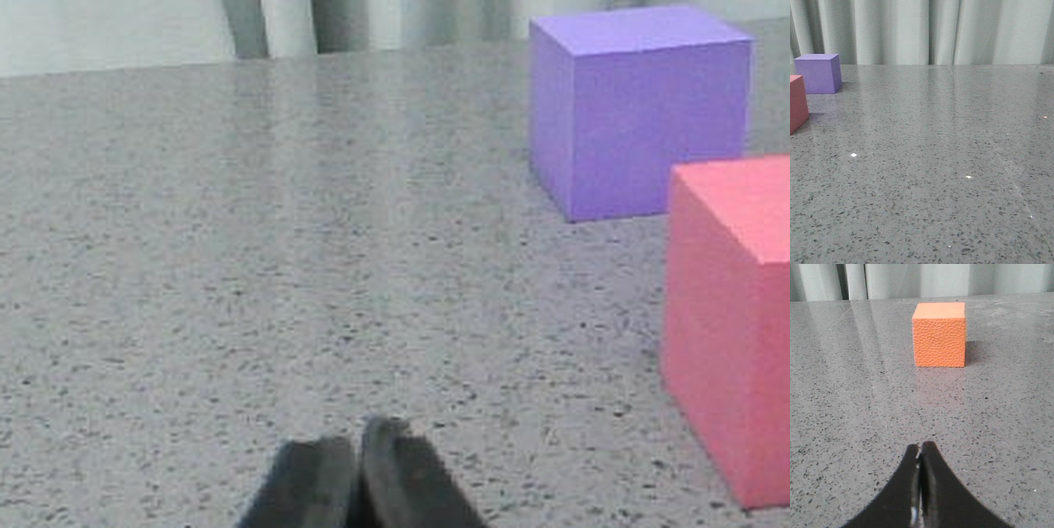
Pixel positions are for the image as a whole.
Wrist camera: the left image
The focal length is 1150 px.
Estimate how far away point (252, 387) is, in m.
0.311
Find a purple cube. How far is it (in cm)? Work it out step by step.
Location: (638, 104)
Edges: (530, 113), (748, 113)
Size in the image = 748 - 530 = 218 px
Physical size ≈ 7.9 cm
Depth = focal length * physical size / size in the image = 1150 * 7.9 / 218 = 41.7 cm
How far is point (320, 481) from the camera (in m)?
0.106
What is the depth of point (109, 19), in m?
0.630
